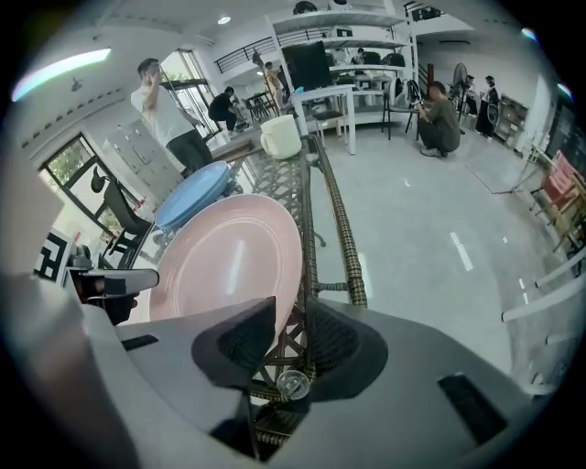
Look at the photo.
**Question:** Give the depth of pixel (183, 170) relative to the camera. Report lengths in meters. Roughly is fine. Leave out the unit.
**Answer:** 2.53

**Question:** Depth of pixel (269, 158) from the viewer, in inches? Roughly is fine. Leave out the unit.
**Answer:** 15

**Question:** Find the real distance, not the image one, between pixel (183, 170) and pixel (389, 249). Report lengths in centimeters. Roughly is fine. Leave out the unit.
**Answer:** 389

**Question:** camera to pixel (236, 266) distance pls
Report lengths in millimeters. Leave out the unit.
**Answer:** 153

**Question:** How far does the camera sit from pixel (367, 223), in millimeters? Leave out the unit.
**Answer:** 906

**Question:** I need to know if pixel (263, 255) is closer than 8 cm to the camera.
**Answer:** no

